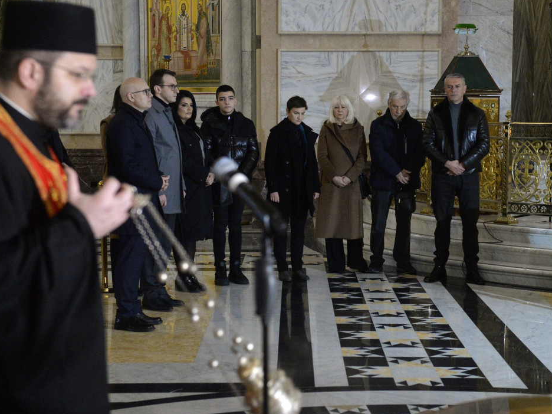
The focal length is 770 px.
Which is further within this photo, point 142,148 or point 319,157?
point 319,157

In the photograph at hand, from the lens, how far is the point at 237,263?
6695mm

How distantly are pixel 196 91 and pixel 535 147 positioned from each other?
4.90 metres

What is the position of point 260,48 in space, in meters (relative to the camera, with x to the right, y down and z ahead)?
(-0.20, -2.11, 10.15)

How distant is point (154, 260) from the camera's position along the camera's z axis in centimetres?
567

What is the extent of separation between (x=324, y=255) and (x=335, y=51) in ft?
9.63

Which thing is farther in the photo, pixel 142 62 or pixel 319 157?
pixel 142 62

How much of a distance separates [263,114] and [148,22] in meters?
2.22

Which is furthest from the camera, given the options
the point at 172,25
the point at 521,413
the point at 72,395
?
the point at 172,25

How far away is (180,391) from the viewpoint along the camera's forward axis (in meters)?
3.95

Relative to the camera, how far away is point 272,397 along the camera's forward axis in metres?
1.85

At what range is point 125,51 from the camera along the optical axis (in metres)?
10.6

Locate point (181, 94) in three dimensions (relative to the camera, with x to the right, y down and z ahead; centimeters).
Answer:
(-75, -90, 611)

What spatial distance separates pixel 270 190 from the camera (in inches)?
263

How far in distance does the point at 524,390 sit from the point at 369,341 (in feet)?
3.92

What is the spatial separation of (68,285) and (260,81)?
8594 millimetres

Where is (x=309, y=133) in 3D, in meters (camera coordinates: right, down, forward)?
(0.29, -0.65, 6.75)

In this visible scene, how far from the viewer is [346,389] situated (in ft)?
13.0

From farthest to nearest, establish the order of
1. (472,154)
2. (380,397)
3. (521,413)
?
1. (472,154)
2. (380,397)
3. (521,413)

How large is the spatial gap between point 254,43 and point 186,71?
3.35ft

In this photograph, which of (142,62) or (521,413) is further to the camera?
(142,62)

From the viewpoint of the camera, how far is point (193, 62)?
1058 centimetres

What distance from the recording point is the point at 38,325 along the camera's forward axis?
5.29 feet
